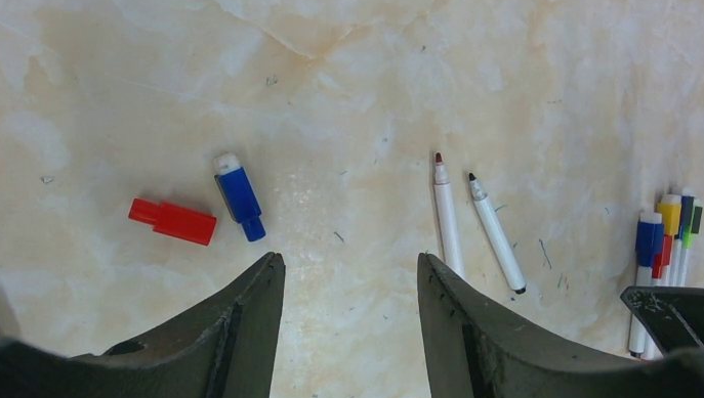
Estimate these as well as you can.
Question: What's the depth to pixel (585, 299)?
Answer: 31.6 centimetres or so.

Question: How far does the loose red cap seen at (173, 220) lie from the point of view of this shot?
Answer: 18.4 centimetres, roughly.

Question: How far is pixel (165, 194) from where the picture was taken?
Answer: Looks like 19.0 centimetres.

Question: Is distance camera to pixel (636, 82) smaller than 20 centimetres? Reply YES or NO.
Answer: NO

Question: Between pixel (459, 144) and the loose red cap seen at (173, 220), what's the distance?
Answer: It comes to 16.0 centimetres.

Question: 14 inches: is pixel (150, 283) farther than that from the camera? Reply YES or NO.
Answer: NO

